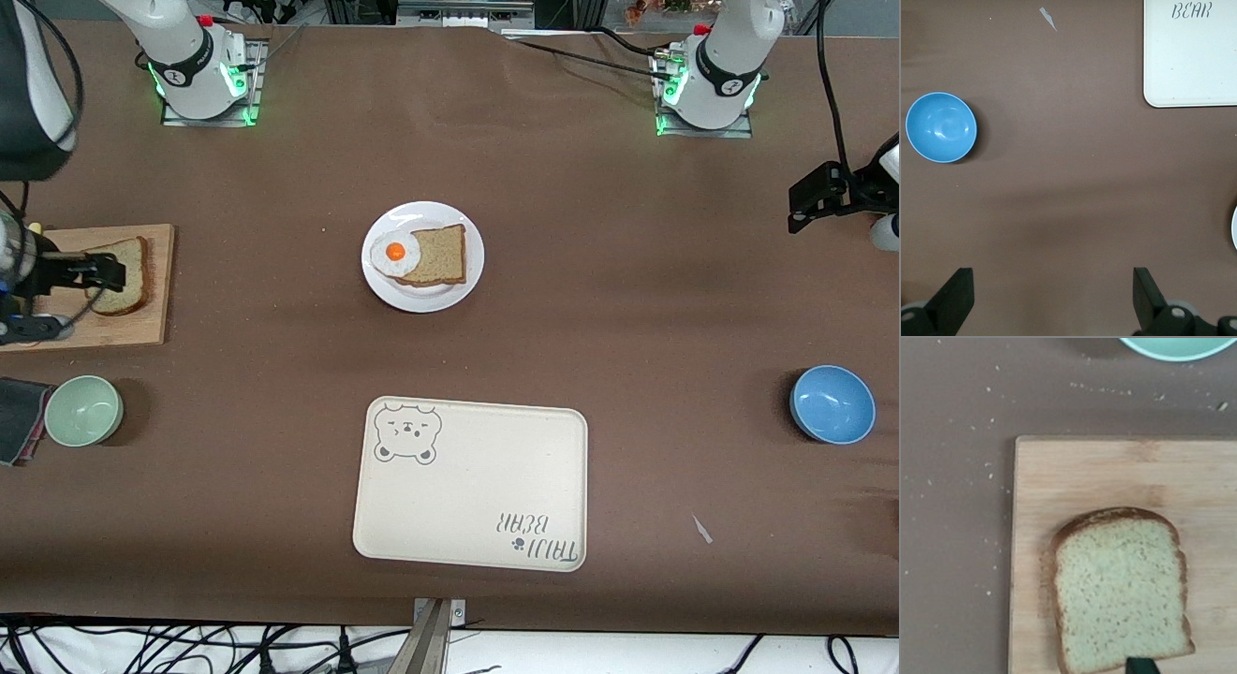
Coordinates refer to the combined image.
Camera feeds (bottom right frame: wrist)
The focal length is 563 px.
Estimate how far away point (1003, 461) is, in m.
0.436
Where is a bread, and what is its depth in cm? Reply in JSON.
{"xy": [1120, 590], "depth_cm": 44.7}
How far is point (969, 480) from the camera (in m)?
0.440
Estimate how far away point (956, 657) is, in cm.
49.5
